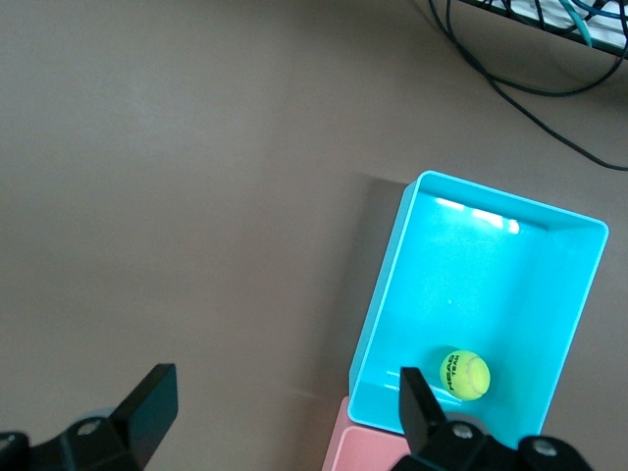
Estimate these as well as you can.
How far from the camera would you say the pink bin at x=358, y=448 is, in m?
That's 0.556 m.
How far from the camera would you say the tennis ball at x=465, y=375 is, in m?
That's 0.496 m.
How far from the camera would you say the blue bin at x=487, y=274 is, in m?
That's 0.549 m.
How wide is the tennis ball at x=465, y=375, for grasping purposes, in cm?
6.2 cm, roughly.
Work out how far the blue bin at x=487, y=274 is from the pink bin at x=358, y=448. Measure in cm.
approx 31.8 cm
